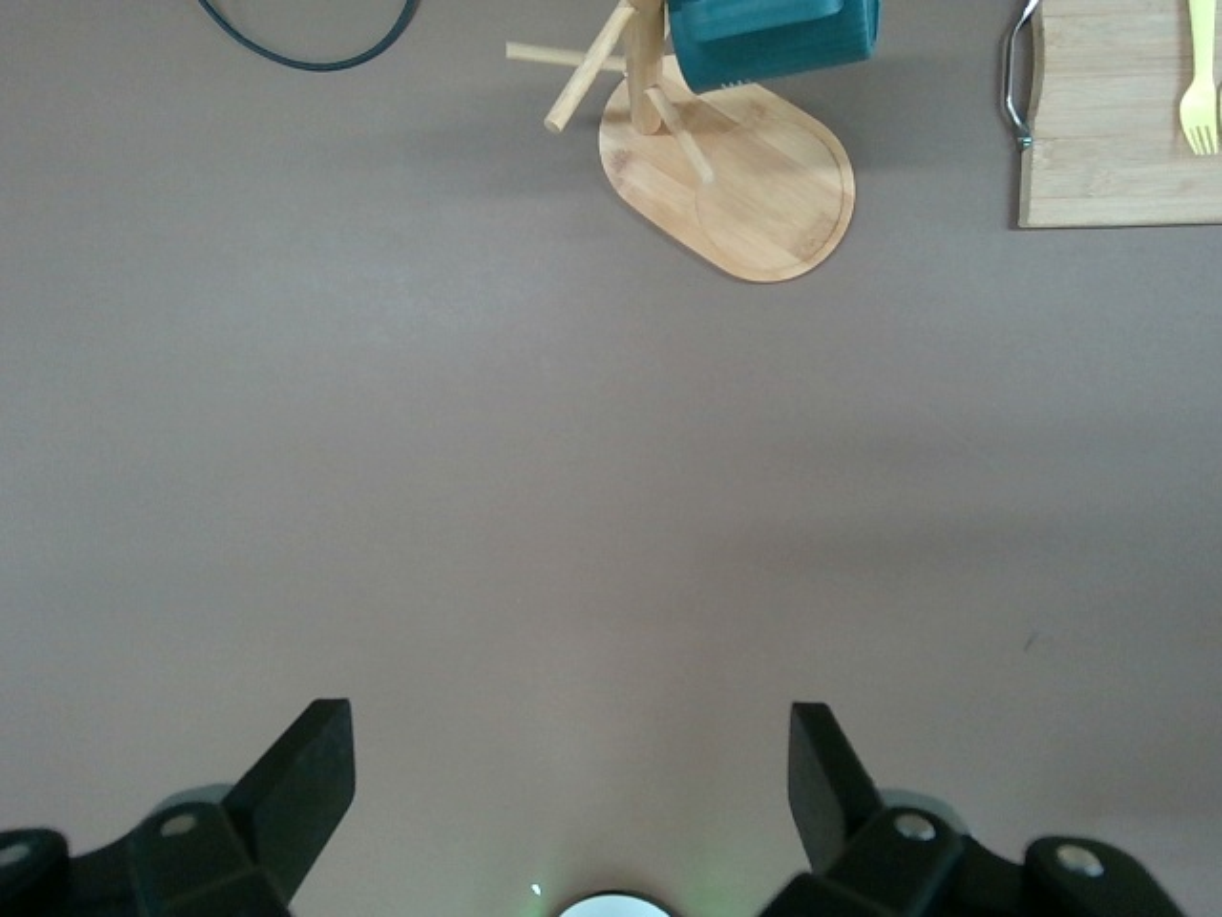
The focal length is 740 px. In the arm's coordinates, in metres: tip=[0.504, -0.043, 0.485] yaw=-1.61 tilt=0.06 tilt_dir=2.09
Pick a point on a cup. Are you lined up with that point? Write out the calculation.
Cup: pixel (774, 39)
Going straight down, the gripper lands at: (632, 471)
Gap right in the image ≈ 0.082 m
Gap up in the image ≈ 0.245 m
Image right, in the arm's axes = (cos(yaw), sin(yaw)) = (cos(-1.61), sin(-1.61)) = (-0.039, -0.999)
Image up, in the arm's axes = (-sin(yaw), cos(yaw)) = (0.999, -0.039)
Move = gap right × image right + gap up × image up = 0.082 × (-0.039, -0.999) + 0.245 × (0.999, -0.039) = (0.242, -0.091) m
New position = tip + move = (0.504, -0.043) + (0.242, -0.091) = (0.746, -0.134) m
Distance to move = √(0.242² + (-0.091)²) = 0.259 m
Lined up (within 0.02 m)? 0.259 ≥ 0.02, so no
